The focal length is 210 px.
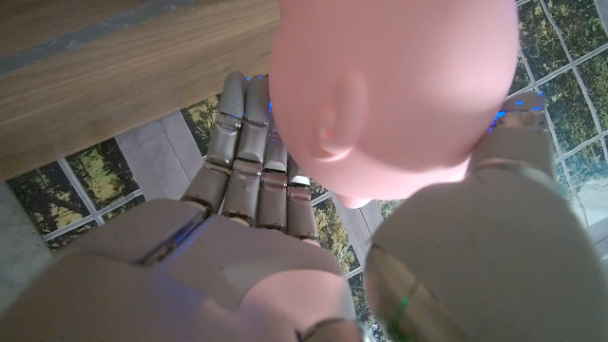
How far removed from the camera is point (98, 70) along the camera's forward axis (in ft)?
0.865

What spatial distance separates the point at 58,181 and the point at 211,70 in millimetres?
419

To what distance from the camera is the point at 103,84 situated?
0.948ft

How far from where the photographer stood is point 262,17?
0.305 meters

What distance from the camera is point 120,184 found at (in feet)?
1.554

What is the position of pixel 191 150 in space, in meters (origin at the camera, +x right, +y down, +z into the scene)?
(-0.262, -0.058, 0.479)

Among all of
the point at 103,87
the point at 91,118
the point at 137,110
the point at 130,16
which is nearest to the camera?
the point at 130,16

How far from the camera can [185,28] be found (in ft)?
0.859

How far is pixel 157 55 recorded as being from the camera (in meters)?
0.283

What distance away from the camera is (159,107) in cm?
41.2

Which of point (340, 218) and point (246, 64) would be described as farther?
point (340, 218)

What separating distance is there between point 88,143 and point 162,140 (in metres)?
0.128

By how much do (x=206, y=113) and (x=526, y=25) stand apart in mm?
848

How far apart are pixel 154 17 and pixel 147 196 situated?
1.220 ft

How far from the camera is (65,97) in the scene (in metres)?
0.283

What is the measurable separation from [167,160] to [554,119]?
0.982 metres

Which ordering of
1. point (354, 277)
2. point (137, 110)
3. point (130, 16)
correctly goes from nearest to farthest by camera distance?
1. point (130, 16)
2. point (137, 110)
3. point (354, 277)

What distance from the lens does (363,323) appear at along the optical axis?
55.9cm

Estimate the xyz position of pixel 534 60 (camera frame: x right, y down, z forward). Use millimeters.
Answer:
(601, -290, 564)

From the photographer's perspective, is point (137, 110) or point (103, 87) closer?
point (103, 87)

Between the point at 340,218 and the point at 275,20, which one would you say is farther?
the point at 340,218

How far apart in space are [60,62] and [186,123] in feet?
0.796

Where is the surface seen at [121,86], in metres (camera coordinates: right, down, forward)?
(-0.272, -0.124, 0.310)
